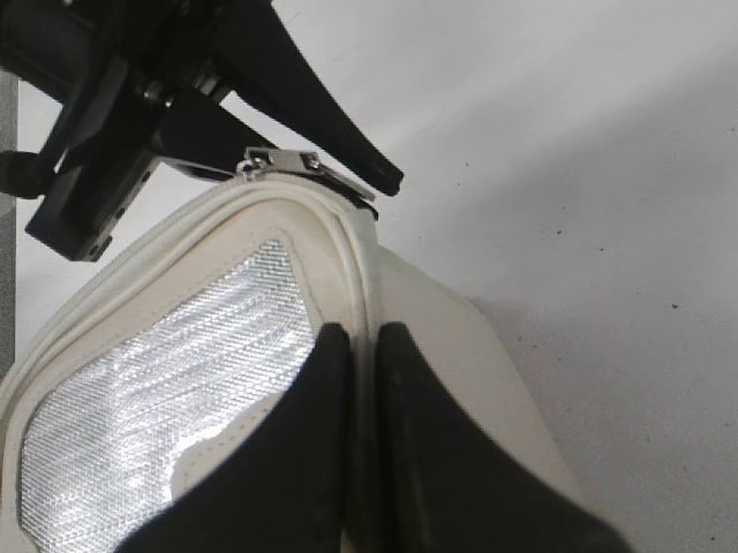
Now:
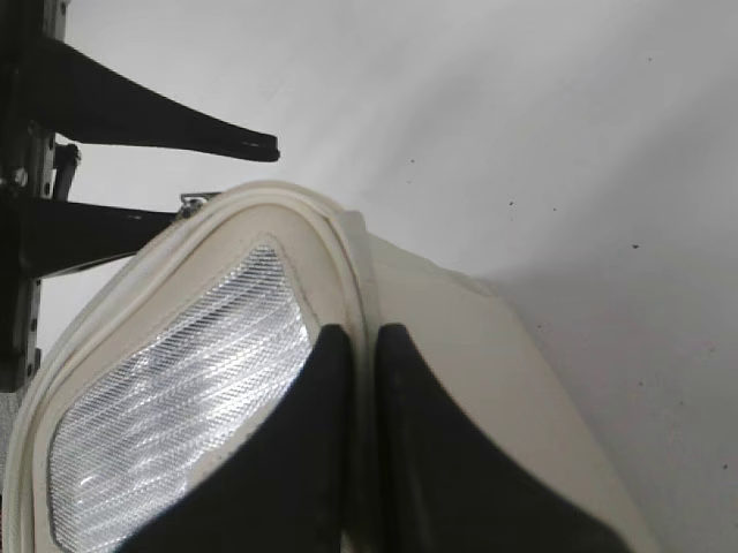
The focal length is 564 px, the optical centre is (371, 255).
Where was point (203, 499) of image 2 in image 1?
on the gripper
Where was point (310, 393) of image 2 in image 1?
on the gripper
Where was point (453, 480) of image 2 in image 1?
on the gripper
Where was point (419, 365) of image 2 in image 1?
on the gripper
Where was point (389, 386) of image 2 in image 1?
on the gripper
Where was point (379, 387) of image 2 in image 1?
on the gripper
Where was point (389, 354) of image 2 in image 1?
on the gripper
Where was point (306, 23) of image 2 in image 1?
out of view
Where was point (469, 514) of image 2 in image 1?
on the gripper
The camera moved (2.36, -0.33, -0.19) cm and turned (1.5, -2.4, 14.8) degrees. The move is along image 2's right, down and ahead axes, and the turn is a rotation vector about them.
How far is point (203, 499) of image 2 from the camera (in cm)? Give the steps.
Match in image 1: it moves with the camera, so can't triangulate
Estimated depth ≈ 6.5 cm
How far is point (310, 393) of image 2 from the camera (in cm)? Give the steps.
Match in image 1: it moves with the camera, so can't triangulate
Estimated depth ≈ 9.0 cm
